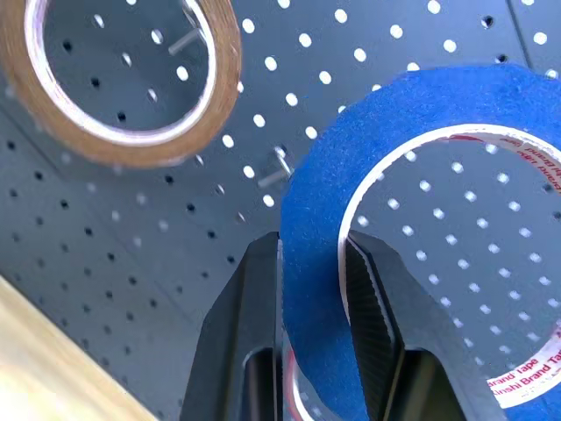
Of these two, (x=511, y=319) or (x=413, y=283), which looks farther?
(x=511, y=319)

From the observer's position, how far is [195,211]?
0.758 ft

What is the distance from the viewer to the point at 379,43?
19.0cm

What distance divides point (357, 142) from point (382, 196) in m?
0.13

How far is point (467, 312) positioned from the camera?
0.25 meters

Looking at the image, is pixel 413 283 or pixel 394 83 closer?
pixel 413 283

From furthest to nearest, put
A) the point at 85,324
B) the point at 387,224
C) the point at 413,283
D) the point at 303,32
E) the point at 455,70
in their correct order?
the point at 85,324, the point at 387,224, the point at 303,32, the point at 455,70, the point at 413,283

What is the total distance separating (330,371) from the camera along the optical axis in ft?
0.32

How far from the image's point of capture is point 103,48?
7.52 inches

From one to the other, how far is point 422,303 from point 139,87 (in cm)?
19.3

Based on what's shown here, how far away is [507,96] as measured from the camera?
0.09 metres

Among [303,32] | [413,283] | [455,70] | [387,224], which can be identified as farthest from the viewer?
[387,224]

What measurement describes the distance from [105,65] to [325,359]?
193mm

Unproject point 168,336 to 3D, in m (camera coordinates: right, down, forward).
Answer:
(-0.086, 0.101, 0.276)

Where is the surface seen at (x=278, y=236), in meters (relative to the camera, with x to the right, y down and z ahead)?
(0.000, 0.007, 0.089)

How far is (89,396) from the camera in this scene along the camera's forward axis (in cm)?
27.5

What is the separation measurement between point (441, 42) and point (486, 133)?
125 mm

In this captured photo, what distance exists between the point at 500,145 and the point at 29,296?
0.31 metres

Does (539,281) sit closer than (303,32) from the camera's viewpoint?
No

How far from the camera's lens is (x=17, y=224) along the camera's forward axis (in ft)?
0.78

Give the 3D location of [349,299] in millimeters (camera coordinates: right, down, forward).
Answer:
(19, 23, 90)

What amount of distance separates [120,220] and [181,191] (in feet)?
0.16

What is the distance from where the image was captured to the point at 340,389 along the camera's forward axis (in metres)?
0.10
